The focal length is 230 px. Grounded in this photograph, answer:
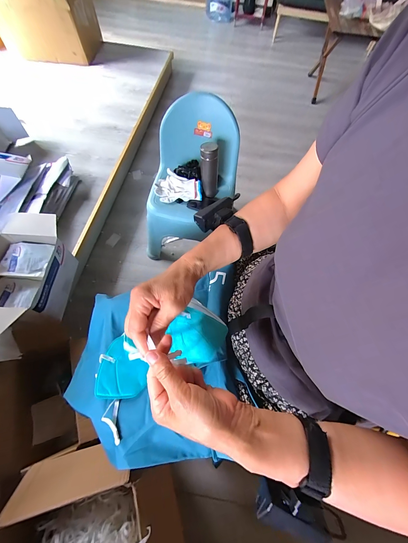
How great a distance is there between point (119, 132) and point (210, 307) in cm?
119.3

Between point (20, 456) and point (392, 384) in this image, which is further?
point (20, 456)

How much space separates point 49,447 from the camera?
68.3 cm

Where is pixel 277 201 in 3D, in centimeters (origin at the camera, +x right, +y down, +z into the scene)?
(11.6, -11.0, 35.4)

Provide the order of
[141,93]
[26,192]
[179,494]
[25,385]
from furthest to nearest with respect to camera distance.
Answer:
[141,93], [26,192], [179,494], [25,385]

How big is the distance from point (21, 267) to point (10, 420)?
17.63 inches

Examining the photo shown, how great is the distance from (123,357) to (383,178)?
18.20 inches

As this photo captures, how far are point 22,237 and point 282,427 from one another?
2.951ft

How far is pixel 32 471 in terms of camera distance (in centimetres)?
52.4

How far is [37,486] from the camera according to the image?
489mm

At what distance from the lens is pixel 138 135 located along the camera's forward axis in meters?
1.25

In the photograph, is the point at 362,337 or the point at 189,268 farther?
the point at 189,268

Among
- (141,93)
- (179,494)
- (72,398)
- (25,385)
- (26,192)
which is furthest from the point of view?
(141,93)

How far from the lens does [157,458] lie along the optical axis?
40.4 centimetres

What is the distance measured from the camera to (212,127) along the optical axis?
819 millimetres

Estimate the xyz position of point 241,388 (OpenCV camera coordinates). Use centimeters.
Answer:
(6.8, 21.1, 40.6)

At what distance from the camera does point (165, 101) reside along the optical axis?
156.0cm

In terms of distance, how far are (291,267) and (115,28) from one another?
7.763 ft

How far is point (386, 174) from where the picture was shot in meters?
0.17

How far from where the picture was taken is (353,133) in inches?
7.98

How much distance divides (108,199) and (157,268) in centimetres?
42.4

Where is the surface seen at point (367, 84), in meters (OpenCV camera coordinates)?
(0.141, -0.161, 0.195)

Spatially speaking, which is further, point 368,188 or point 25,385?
point 25,385
